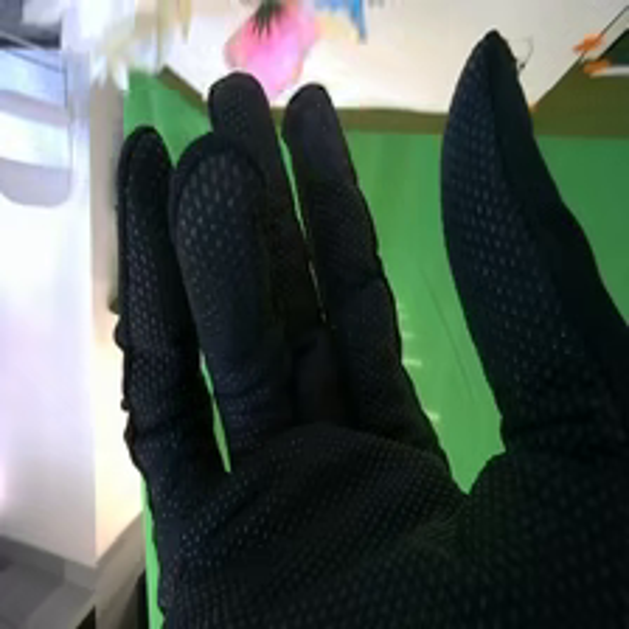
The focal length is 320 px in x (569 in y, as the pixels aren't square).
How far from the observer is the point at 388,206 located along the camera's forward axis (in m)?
0.672

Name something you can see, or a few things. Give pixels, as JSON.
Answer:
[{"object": "blue flower", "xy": [355, 12]}, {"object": "pink flower", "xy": [273, 46]}]

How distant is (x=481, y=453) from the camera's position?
65.6cm

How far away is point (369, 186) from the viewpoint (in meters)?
0.665
